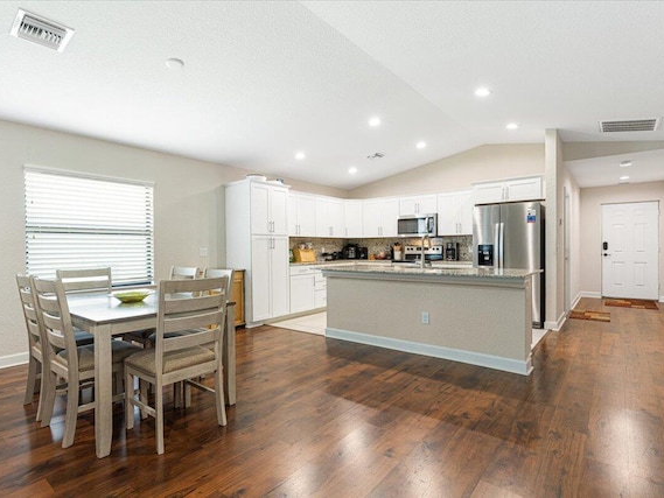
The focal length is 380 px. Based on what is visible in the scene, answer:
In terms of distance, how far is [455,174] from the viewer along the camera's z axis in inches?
262

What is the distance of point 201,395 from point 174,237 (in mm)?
2642

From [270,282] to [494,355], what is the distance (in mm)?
3261

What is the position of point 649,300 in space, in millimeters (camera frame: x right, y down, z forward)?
(6442, 1043, 7673)

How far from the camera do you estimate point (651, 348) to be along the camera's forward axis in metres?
4.25

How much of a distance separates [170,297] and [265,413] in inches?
47.6

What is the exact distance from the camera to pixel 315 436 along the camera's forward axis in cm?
234

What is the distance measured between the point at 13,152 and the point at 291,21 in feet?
10.1

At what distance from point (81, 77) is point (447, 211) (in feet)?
17.5

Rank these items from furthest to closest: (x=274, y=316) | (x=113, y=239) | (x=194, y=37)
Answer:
(x=274, y=316)
(x=113, y=239)
(x=194, y=37)

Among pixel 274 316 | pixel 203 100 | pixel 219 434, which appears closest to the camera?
pixel 219 434

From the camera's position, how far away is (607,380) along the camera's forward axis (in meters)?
3.26

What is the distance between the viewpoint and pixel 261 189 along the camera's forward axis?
550cm

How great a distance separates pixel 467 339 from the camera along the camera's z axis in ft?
12.4

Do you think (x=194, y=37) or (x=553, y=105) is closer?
(x=194, y=37)

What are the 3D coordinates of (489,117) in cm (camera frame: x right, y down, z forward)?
(194, -162, 464)

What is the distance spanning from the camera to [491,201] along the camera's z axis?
228 inches

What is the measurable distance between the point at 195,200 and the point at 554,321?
525 cm

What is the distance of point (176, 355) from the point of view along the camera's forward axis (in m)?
2.39

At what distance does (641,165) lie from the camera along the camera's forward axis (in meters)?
5.88

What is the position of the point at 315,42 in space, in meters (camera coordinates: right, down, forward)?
(-0.14, -1.69, 3.09)

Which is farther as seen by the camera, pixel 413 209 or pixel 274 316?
pixel 413 209

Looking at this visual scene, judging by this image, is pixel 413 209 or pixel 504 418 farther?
pixel 413 209
